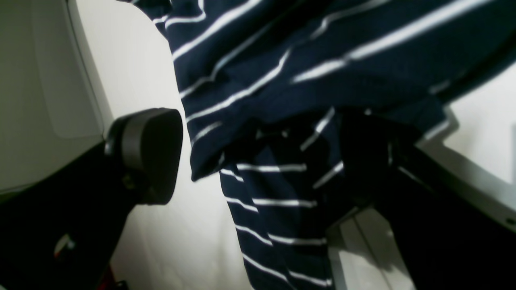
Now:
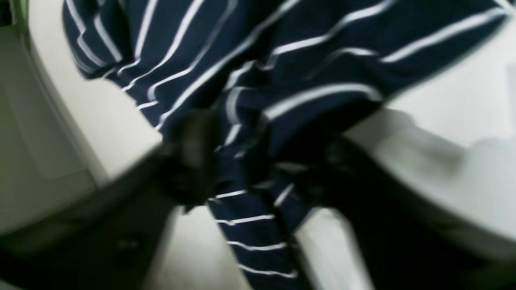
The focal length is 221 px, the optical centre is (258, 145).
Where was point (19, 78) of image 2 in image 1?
[55, 28]
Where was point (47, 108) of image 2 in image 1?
[77, 64]
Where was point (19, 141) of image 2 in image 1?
[42, 91]
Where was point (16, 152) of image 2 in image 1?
[37, 101]
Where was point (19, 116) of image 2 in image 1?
[47, 65]
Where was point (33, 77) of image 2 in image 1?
[70, 30]
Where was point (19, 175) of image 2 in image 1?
[35, 126]
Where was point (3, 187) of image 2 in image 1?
[17, 134]
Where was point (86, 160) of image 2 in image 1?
[105, 124]
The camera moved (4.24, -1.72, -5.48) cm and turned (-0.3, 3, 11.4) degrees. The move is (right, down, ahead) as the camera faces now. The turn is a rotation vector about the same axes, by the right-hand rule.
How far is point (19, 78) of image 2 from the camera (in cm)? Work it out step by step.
Same point in image 1: (55, 28)
Lens distortion: too large to triangulate
Depth ~ 67.5 cm
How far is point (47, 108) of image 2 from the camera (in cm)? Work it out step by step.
Same point in image 1: (77, 64)
Lens distortion: small
With the camera's turn undone = (77, 64) rotated by (0.3, -3, -11.4) degrees = (43, 99)
Disparity in y = 99 - 108 = -9 px, too small to triangulate
Depth ~ 68.8 cm
